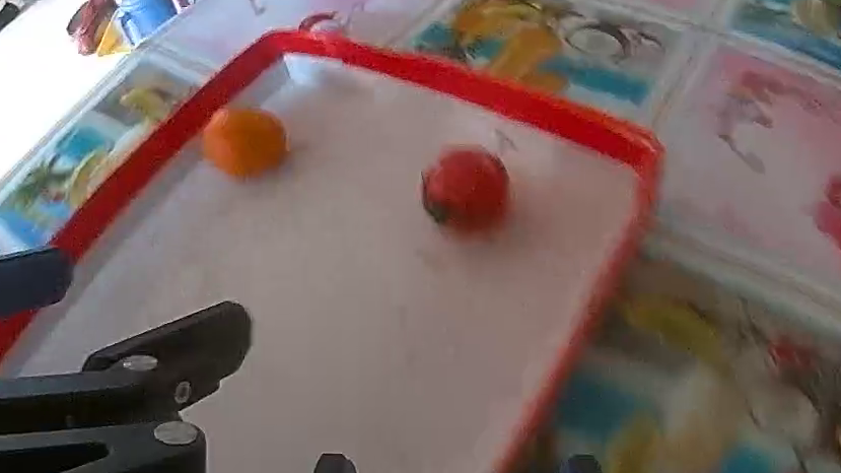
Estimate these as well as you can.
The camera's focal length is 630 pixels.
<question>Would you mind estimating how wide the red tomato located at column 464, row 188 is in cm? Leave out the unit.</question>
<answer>3.0</answer>
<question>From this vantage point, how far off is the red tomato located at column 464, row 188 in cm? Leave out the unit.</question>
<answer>20.9</answer>
